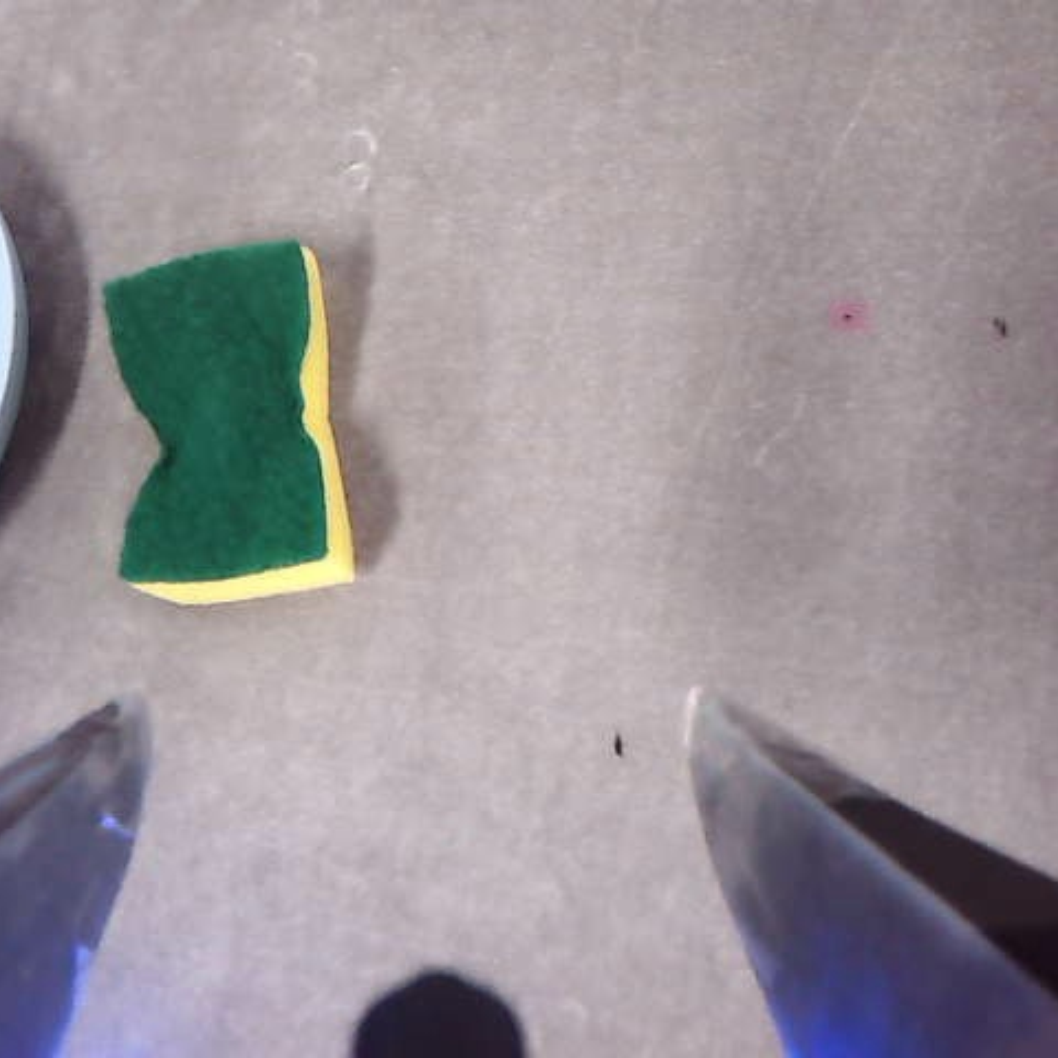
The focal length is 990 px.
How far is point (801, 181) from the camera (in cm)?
28.3
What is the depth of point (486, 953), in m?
0.275
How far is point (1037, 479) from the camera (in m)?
0.253
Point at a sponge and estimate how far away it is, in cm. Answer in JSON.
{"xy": [236, 516], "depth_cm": 28.0}
